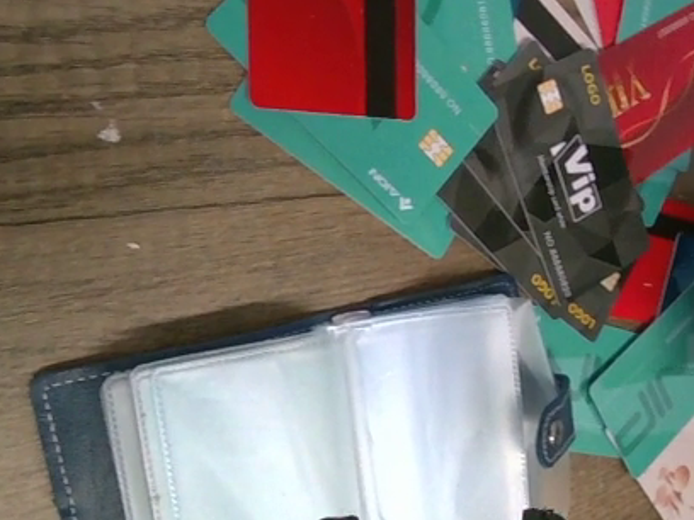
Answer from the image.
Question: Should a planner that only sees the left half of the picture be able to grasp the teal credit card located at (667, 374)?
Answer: No.

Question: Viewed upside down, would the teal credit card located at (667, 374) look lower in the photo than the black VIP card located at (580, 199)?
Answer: No.

